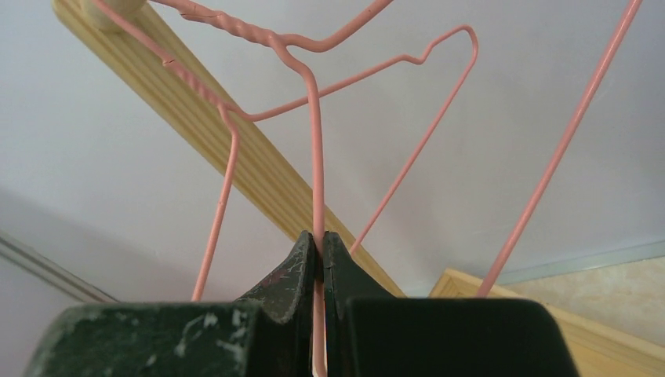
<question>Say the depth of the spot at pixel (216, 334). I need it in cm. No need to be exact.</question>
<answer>3 cm</answer>
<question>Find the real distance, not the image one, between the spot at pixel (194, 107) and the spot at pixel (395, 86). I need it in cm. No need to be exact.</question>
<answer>24 cm</answer>
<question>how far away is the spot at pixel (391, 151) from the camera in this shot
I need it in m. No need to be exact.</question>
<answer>0.46 m</answer>
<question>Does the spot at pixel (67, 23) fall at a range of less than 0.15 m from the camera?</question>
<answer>no</answer>
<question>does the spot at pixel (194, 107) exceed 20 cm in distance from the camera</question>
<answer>yes</answer>
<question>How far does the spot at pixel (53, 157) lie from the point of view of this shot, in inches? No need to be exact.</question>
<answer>21 in</answer>
